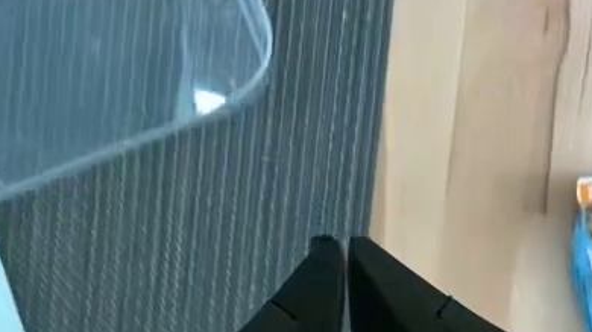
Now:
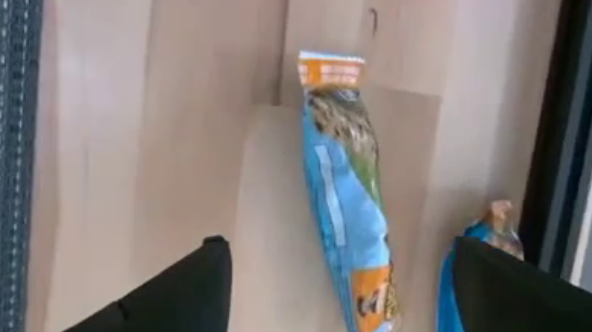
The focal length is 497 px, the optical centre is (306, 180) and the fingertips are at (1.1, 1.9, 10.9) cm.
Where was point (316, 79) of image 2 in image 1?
[586, 197]
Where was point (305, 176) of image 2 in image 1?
[571, 270]
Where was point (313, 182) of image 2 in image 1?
[580, 275]
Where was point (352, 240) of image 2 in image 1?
out of view
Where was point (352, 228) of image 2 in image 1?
out of view
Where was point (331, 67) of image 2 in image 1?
out of view
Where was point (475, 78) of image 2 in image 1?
out of view
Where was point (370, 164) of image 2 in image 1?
out of view
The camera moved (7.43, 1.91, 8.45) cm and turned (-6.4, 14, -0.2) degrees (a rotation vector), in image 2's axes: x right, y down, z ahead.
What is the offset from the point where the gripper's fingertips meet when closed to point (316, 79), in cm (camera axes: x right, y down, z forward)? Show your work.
Match in image 1: (586, 197)
Lens distortion: small
With the camera's turn undone = (586, 197) rotated by (6.4, -14, 0.2) degrees = (443, 143)
Shift in x = 443 - 316 = 127 px
Pixels from centre = 443 - 306 = 137 px
Depth = (focal length * move right - pixels from centre * move ahead) / shift = (497 * 7.43 - 137 * 8.45) / 127 = (3692.71 - 1157.65) / 127 = 2535.06 / 127 = 20.0 cm
Right of the camera = (x - centre x) * depth / focal length = (316 - 306) * 20.0 / 497 = 0.4 cm
Down from the camera = (y - centre y) * depth / focal length = (79 - 180) * 20.0 / 497 = -4.1 cm
From the fingertips = (right, down, depth) - fingertips = (0.4, -4.1, 20.0) - (1.1, 1.9, 10.9) = (-0.7, -6.0, 9.1) cm
If I closed now, would that point be between the fingertips? no
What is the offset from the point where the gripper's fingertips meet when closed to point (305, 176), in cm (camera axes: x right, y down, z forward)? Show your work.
Match in image 1: (571, 270)
Lens distortion: small
With the camera's turn undone = (571, 270) rotated by (6.4, -14, 0.2) degrees = (428, 208)
Shift in x = 428 - 305 = 123 px
Pixels from centre = 428 - 306 = 122 px
Depth = (focal length * move right - pixels from centre * move ahead) / shift = (497 * 7.43 - 122 * 8.45) / 123 = (3692.71 - 1030.9) / 123 = 2661.81 / 123 = 21.6 cm
Right of the camera = (x - centre x) * depth / focal length = (305 - 306) * 21.6 / 497 = 0.0 cm
Down from the camera = (y - centre y) * depth / focal length = (176 - 180) * 21.6 / 497 = -0.2 cm
From the fingertips = (right, down, depth) - fingertips = (0.0, -0.2, 21.6) - (1.1, 1.9, 10.9) = (-1.1, -2.1, 10.7) cm
If I closed now, would that point be between the fingertips? no
